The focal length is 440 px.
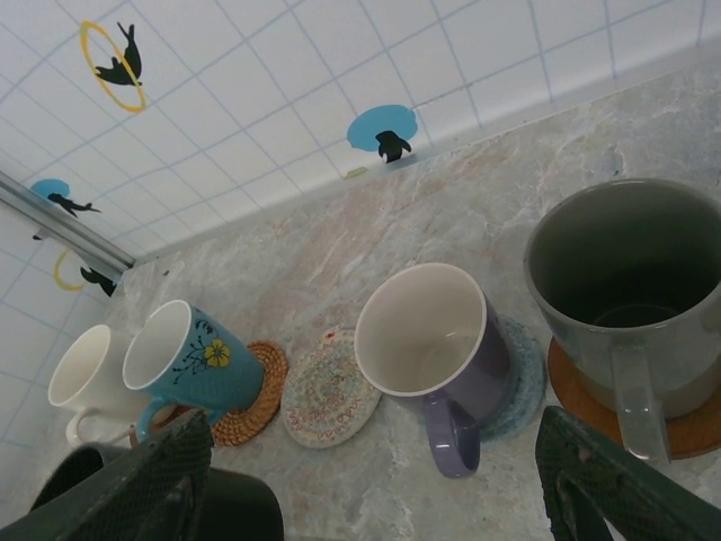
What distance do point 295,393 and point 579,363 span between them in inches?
10.02

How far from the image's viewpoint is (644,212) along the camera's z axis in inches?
8.18

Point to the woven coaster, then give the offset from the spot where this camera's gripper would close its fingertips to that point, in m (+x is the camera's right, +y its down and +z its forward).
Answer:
[330,390], offset (-0.031, 0.068, 0.284)

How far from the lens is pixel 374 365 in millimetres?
277

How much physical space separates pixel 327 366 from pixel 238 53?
34.5 centimetres

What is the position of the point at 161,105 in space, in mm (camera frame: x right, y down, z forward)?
(-250, -204, 538)

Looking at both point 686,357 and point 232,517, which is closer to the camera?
point 686,357

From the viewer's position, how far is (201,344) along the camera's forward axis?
359 millimetres

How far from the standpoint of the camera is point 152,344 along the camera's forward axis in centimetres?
40.2

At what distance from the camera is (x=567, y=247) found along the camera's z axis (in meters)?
0.226

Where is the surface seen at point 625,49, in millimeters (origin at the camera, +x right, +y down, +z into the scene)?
(252, -214, 420)

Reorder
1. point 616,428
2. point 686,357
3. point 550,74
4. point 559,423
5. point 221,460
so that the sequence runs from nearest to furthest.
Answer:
point 559,423 < point 686,357 < point 616,428 < point 221,460 < point 550,74

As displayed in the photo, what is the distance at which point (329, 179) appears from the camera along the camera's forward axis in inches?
23.88

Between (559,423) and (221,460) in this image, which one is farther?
(221,460)

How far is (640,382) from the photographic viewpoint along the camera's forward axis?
0.555ft

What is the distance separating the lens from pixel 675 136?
346mm

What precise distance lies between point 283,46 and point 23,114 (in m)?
0.382

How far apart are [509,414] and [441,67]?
35.1cm
